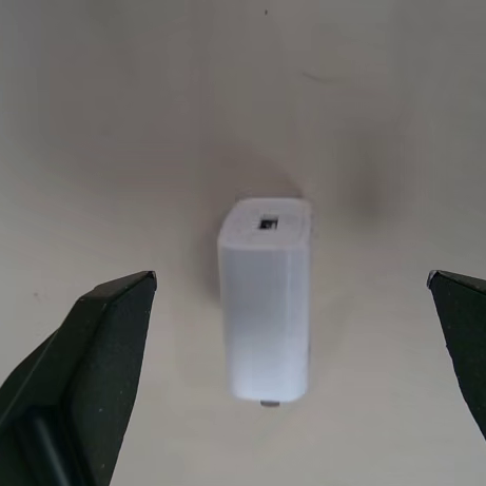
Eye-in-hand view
> How far does the white charger extend at its longest? Answer in meters.
Around 0.061 meters, longest side.
> Would a ruler show the white charger as wider than 0.01 meters? Answer yes or no.
yes
> Could you estimate how far the white charger is from the camera? Answer in meters.
0.108 meters from the camera.
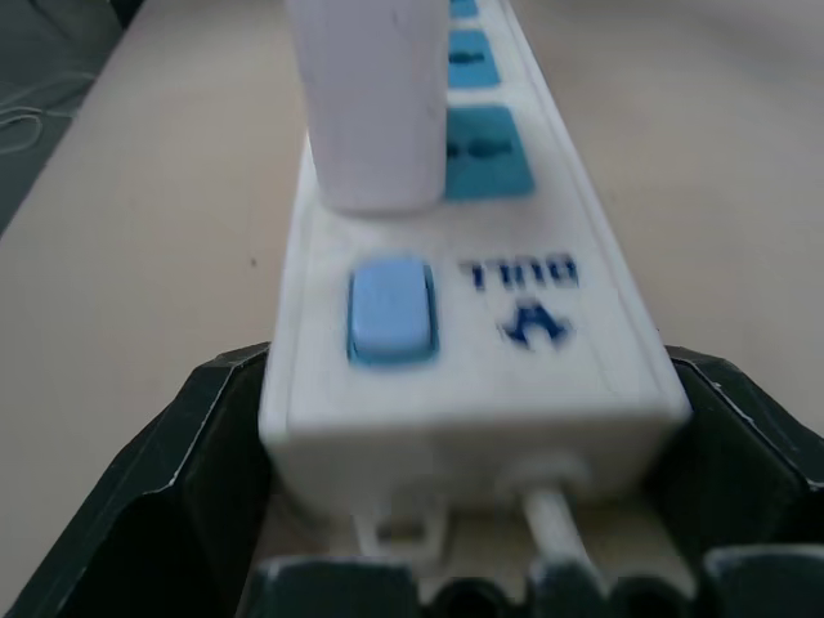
> Would a ruler show the blue switch as wider than 0.03 meters? Answer yes or no.
no
> Could you estimate how far the blue switch is from the camera? Answer in meters.
0.074 meters from the camera.
